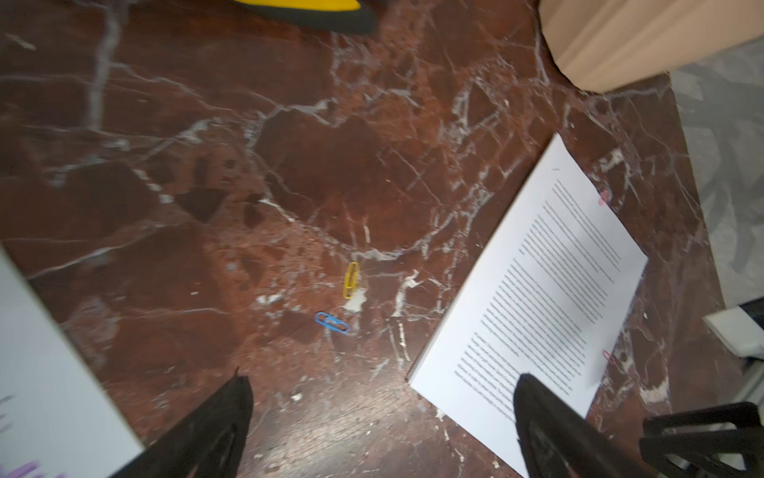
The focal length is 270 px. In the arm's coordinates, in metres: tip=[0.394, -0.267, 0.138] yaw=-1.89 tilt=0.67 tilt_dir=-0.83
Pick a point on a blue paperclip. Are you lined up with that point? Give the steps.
Blue paperclip: at (324, 319)
Spot straight below the gripper: (323, 324)
Gap right in the picture ≈ 0.001 m
Gap up in the picture ≈ 0.003 m
Picture right, in the arm's axes = (cos(yaw), sin(yaw)) = (cos(-1.89), sin(-1.89)) = (-0.314, -0.949)
Picture up, in the arm's axes = (-sin(yaw), cos(yaw)) = (0.949, -0.314)
Move = gap right * picture right + gap up * picture up = 0.001 * (-0.314, -0.949) + 0.003 * (0.949, -0.314) = (0.003, -0.002) m
Goal = tip + move = (0.394, -0.267) + (0.003, -0.002) = (0.397, -0.269) m
Distance to move = sqrt(0.003^2 + (-0.002)^2) = 0.004 m
Lined up (within 0.02 m)? 0.004 < 0.02, so yes
